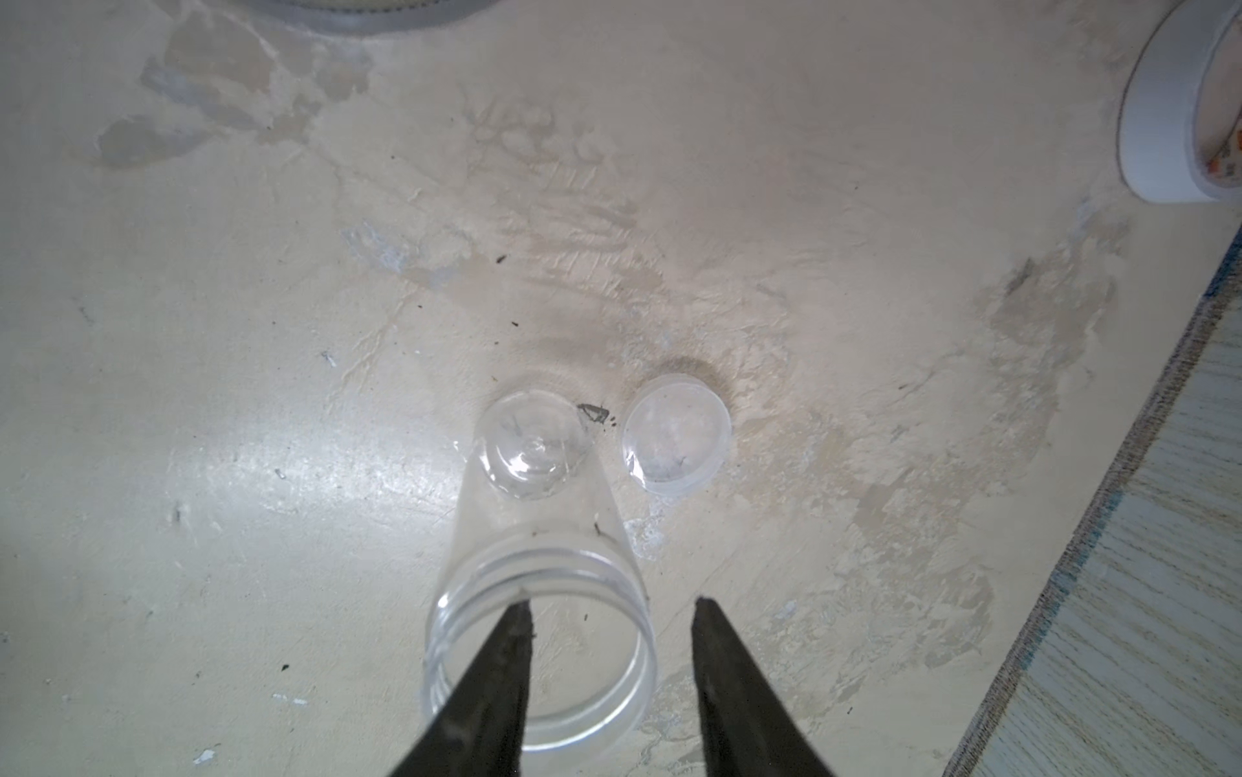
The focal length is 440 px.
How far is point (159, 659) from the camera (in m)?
0.199
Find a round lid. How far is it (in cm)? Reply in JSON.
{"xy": [675, 427], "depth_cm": 21.2}
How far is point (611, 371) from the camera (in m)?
0.204
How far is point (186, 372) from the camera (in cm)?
16.9
